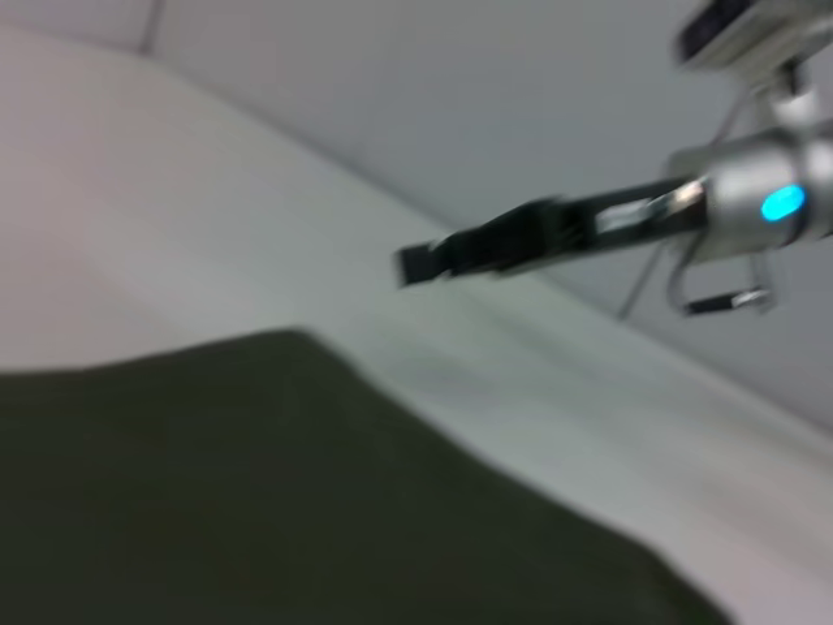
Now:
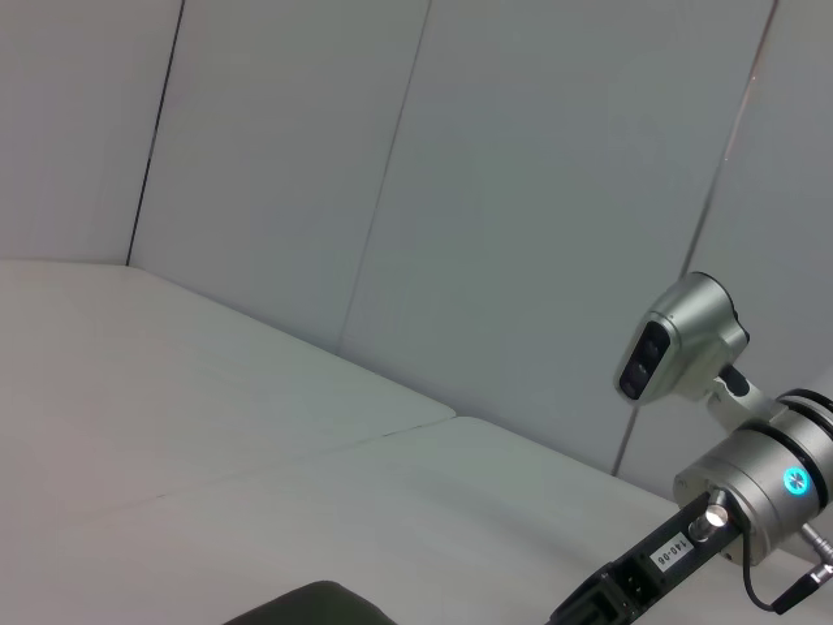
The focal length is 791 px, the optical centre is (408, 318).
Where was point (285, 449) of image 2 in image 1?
[281, 241]
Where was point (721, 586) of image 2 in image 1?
[714, 426]
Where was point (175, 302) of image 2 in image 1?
[182, 98]
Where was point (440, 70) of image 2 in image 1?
out of view
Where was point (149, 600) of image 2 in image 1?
[115, 339]
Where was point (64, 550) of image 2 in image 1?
[29, 281]
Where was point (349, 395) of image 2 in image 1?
[355, 208]
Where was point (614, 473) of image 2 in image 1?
[620, 317]
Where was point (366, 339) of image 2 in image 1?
[380, 158]
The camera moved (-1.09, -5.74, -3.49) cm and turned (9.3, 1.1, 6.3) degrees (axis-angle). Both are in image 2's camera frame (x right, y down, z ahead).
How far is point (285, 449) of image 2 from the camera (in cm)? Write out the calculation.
Match in image 1: (281, 241)
Lens distortion: small
Without the rotation = (281, 241) rotated by (-9.3, -1.1, -6.3) degrees = (265, 385)
Parallax in y = 385 - 449 = -64 px
Pixels from centre = 385 - 318 = 67 px
Depth = (focal length · move down - pixels from centre · move ahead) / parallax = (791 · (-5.74) - 67 · (-3.49)) / (-64) = (-4540.34 - (-233.83)) / (-64) = -4306.51 / (-64) = 67.3 cm
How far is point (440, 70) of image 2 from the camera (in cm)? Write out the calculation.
Match in image 1: out of view, so can't triangulate
Depth ≈ 96.8 cm
